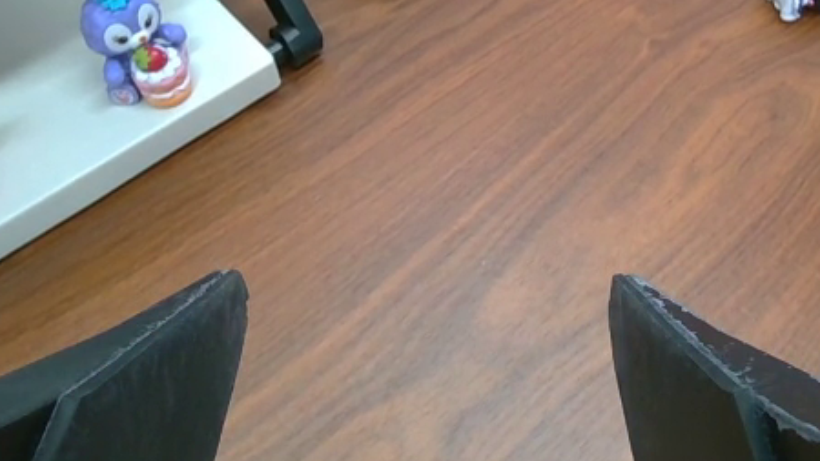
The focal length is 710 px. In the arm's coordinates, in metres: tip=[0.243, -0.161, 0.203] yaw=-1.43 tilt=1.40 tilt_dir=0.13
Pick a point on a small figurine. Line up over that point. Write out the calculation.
Small figurine: pixel (123, 28)
Going straight down, the gripper lands at: (416, 456)
Gap right in the image: about -0.141 m
Gap up in the image: about 0.171 m
Image right, in the arm's axes = (cos(yaw), sin(yaw)) = (cos(-1.43), sin(-1.43)) = (0.140, -0.990)
Image up, in the arm's axes = (-sin(yaw), cos(yaw)) = (0.990, 0.140)
Move = gap right * image right + gap up * image up = -0.141 * (0.140, -0.990) + 0.171 * (0.990, 0.140) = (0.150, 0.164) m
New position = tip + move = (0.243, -0.161) + (0.150, 0.164) = (0.393, 0.003) m
Length of the move = sqrt(0.150^2 + 0.164^2) = 0.222 m
Lined up before moving (within 0.02 m)? 0.222 >= 0.02, so no
